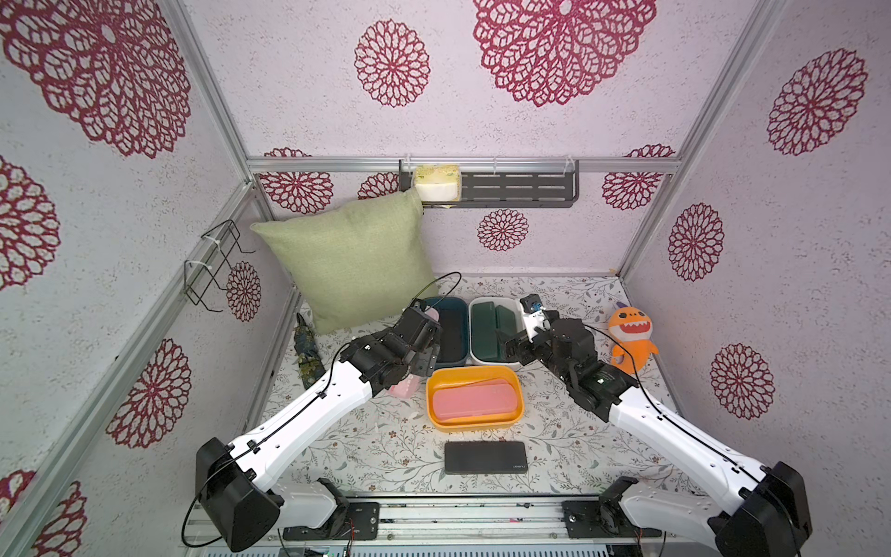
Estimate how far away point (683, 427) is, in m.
0.48
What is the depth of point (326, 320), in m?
1.05
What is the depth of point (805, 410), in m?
0.65
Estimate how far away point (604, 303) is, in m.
1.16
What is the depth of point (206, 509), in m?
0.43
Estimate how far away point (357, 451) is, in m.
0.86
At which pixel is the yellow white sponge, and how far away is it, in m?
(433, 182), 0.917 m
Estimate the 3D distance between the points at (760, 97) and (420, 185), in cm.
77.1
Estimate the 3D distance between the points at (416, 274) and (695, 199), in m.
0.78
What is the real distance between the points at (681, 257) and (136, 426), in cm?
134.9
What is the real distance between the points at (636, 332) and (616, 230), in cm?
36.7
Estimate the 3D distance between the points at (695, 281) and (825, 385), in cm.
38.8
